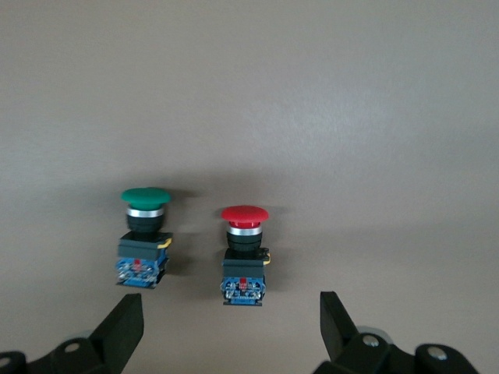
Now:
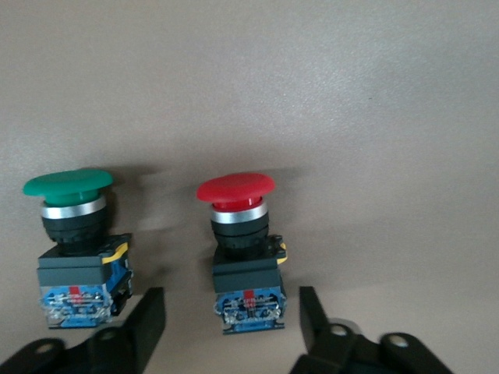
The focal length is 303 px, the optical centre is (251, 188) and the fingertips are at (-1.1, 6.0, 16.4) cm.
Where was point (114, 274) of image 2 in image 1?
[160, 257]
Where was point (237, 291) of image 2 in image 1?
[236, 277]
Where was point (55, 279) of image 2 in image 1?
[127, 253]
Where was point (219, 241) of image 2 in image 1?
[230, 245]
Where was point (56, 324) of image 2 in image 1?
[121, 282]
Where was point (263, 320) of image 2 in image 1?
[249, 298]
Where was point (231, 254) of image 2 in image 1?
[235, 254]
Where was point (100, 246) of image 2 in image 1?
[156, 237]
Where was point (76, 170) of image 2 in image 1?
[147, 188]
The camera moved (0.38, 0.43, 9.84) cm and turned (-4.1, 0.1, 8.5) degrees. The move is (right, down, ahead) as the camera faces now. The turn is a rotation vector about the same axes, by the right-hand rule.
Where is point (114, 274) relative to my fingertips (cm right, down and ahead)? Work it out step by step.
Same point in image 1: (160, 257)
Lens distortion: small
With the camera's turn undone = (160, 257) rotated by (4.1, -0.1, -8.5) degrees = (170, 247)
Shift in x = 170 - 114 = 56 px
Pixels from centre = 170 - 251 = -81 px
Depth = (focal length * move right - pixels from centre * move ahead) / shift = (303 * 0.38 - (-81) * 9.84) / 56 = (115.14 - (-797.04)) / 56 = 912.18 / 56 = 16.3 cm
Right of the camera = (x - centre x) * depth / focal length = (114 - 251) * 16.3 / 303 = -7.4 cm
Down from the camera = (y - centre y) * depth / focal length = (274 - 188) * 16.3 / 303 = 4.6 cm
Offset = (right, down, depth) - fingertips = (-7.4, 4.6, 16.3) - (-1.1, 6.0, 16.4) = (-6.3, -1.4, -0.1) cm
If I closed now, would that point be between the fingertips? no
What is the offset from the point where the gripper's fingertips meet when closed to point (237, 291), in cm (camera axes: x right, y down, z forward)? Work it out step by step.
Same point in image 1: (236, 277)
Lens distortion: small
With the camera's turn undone = (236, 277) rotated by (4.1, -0.1, -8.5) degrees = (247, 255)
Shift in y = 255 - 291 = -36 px
Pixels from centre = 255 - 188 = 67 px
Depth = (focal length * move down - pixels from centre * move ahead) / shift = (303 * 0.43 - 67 * 9.84) / (-36) = (130.29 - 659.28) / (-36) = -528.99 / (-36) = 14.7 cm
Right of the camera = (x - centre x) * depth / focal length = (237 - 251) * 14.7 / 303 = -0.7 cm
Down from the camera = (y - centre y) * depth / focal length = (291 - 188) * 14.7 / 303 = 5.0 cm
Offset = (right, down, depth) - fingertips = (-0.7, 5.0, 14.7) - (-1.1, 6.0, 16.4) = (0.4, -1.0, -1.7) cm
If I closed now, would that point be between the fingertips? maybe
